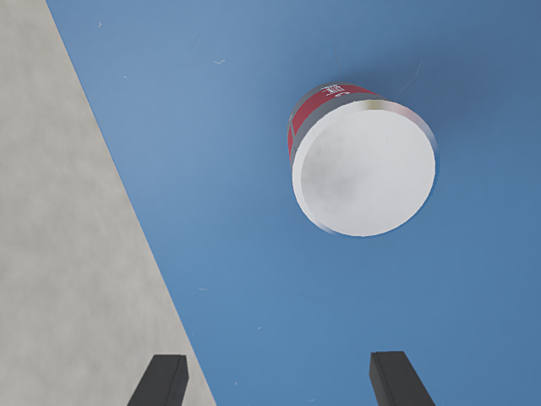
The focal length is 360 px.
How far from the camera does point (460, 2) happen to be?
0.243 metres

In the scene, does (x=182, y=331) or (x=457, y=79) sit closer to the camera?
(x=457, y=79)

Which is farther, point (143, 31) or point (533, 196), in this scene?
point (533, 196)

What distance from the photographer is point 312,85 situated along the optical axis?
26.6 cm

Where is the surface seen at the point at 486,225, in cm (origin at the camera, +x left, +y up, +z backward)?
(-18.6, -1.9, -30.9)

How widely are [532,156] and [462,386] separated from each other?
255 mm

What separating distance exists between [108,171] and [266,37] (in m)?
0.779

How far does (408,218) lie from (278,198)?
133mm

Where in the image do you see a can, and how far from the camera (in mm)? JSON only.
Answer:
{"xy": [359, 161], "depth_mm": 175}

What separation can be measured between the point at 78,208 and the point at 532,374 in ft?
2.635

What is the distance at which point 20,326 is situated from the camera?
56.3cm

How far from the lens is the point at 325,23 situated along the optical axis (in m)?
0.250

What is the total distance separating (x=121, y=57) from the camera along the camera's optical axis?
0.854 feet

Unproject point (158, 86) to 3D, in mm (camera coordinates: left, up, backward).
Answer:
(84, 87, -268)

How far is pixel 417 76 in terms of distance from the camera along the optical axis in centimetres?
26.3

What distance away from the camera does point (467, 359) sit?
1.215 ft

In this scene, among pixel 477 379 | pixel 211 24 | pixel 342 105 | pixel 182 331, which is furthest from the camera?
pixel 182 331

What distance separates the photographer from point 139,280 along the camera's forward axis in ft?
3.119
